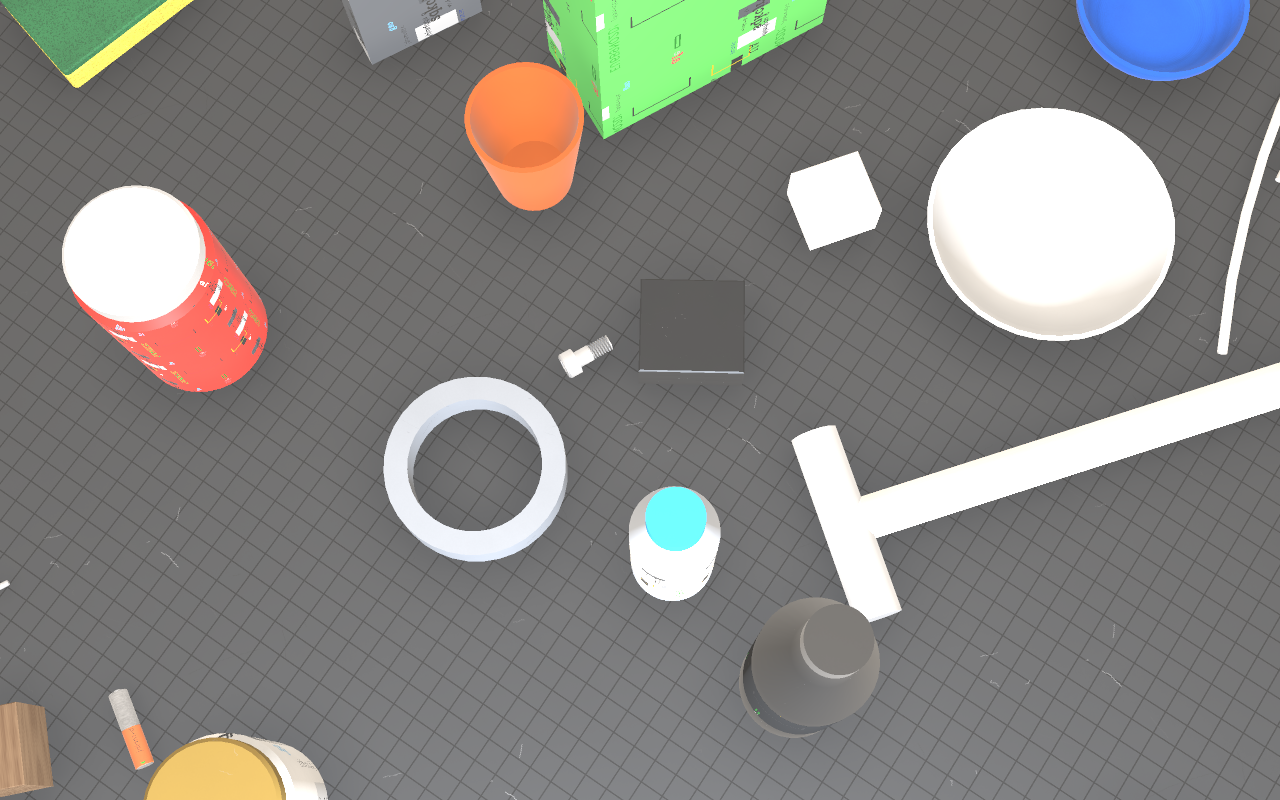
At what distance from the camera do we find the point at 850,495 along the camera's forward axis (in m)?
0.92

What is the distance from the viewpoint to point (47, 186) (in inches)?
39.17

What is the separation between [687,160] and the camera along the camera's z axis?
3.271ft

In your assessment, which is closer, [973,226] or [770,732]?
[770,732]

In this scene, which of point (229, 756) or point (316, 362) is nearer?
point (229, 756)

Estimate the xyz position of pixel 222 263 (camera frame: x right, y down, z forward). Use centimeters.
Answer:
(-21.9, -7.2, 86.5)

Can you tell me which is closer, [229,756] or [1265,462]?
[229,756]

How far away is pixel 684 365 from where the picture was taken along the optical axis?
0.94 meters

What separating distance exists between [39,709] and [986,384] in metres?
0.57

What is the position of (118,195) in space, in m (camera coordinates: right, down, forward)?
(-0.265, -0.104, 0.836)

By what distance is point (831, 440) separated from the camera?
0.93 metres

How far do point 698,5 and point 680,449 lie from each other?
250 millimetres

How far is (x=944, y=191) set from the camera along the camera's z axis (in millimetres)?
963

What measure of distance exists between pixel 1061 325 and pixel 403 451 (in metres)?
0.38

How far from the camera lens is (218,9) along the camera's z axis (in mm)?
1023

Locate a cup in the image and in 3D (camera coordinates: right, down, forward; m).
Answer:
(527,132), at (-0.067, -0.160, 0.987)

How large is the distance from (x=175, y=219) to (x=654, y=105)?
30.5 centimetres

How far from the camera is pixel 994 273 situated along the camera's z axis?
38.35 inches
